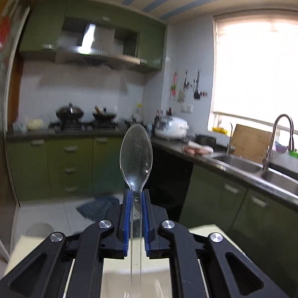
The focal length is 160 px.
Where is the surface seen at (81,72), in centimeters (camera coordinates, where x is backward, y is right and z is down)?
(-166.4, -82.6, -98.9)

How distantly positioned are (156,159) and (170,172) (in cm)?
18.0

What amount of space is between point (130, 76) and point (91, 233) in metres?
2.292

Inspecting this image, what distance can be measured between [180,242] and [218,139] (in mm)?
1510

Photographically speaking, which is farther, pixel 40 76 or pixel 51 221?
pixel 40 76

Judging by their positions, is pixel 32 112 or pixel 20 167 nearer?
pixel 20 167

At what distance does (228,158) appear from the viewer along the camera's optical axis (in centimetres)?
109.4

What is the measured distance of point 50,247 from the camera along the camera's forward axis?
5.1 centimetres

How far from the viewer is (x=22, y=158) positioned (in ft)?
3.543

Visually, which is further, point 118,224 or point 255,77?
point 255,77

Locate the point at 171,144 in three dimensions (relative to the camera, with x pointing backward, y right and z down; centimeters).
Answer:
(-127.5, 18.2, -3.9)

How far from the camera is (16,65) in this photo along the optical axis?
3.252 feet

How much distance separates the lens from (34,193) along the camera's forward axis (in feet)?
4.029

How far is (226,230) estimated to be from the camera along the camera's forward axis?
74.4cm

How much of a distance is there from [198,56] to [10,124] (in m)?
2.136

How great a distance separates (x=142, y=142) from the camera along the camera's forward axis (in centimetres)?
13.3

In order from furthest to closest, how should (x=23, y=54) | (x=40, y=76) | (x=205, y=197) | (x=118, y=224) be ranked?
(x=40, y=76) > (x=23, y=54) > (x=205, y=197) > (x=118, y=224)

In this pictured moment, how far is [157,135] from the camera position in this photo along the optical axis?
1473 mm

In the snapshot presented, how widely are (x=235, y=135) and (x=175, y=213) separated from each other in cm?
83.7

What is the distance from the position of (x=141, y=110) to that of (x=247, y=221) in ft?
6.476

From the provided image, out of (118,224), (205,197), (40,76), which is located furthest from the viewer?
(40,76)

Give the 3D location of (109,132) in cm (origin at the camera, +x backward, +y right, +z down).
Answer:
(-153.0, -39.4, -17.2)

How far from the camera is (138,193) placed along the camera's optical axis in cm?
11.9
